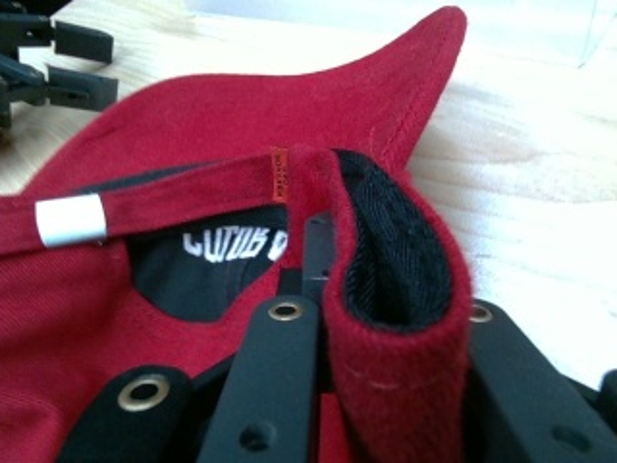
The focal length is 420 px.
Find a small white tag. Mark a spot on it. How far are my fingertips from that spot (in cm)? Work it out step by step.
Where the fingertips would meet: at (351, 245), depth ≈ 11.0 cm
Small white tag: at (70, 218), depth ≈ 16.3 cm
Forward = object depth − fingertip depth = 16.3 − 11.0 = 5.3 cm
Right of the fingertips ≈ -10.6 cm
Down from the fingertips ≈ -0.9 cm
Straight-line distance = √(forward² + right² + down²) = √(5.3² + (-10.6)² + (-0.9)²) = 11.9 cm
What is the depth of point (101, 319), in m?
0.171
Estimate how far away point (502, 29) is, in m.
0.213
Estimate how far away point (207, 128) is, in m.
0.218
